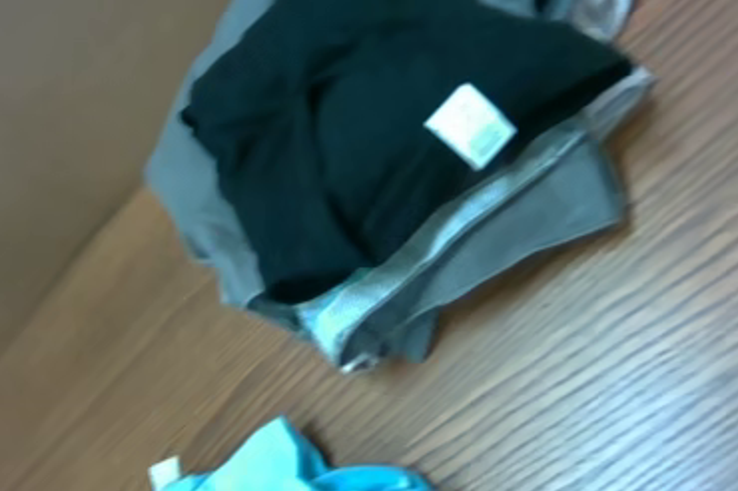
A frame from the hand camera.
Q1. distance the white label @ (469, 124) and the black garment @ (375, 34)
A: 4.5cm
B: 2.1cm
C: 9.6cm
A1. C

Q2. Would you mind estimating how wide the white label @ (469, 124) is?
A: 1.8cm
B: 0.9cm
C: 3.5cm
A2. C

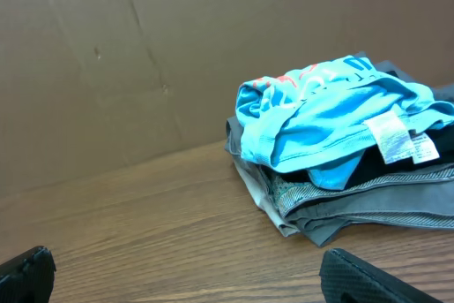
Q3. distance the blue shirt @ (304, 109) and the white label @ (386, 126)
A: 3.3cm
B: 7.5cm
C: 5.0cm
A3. B

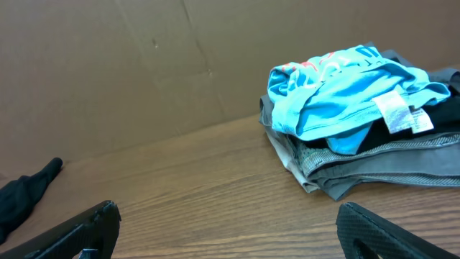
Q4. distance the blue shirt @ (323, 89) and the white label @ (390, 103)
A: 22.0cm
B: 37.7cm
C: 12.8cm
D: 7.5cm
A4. D

